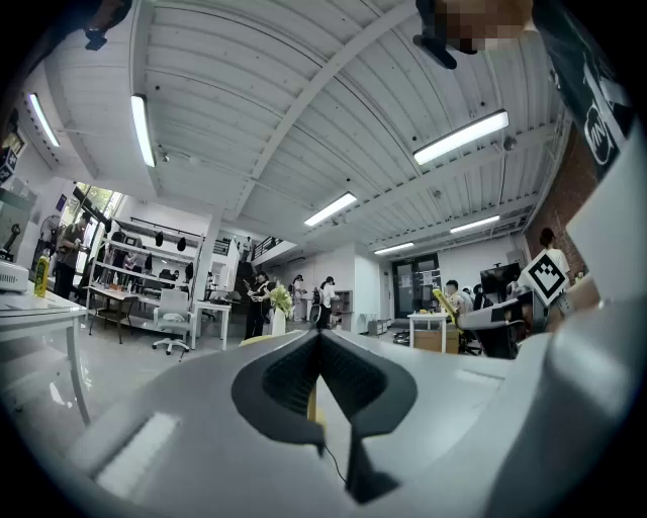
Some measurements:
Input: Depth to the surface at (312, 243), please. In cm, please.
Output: Around 508.3 centimetres.
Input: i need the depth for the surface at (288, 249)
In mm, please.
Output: The depth is 5413 millimetres.
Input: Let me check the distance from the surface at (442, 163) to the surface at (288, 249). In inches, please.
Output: About 192.5 inches apart.
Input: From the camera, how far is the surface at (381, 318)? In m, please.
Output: Roughly 5.113 metres from the viewpoint.
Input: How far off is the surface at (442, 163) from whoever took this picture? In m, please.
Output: About 1.823 metres from the camera.
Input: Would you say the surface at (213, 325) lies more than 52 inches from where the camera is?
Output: yes
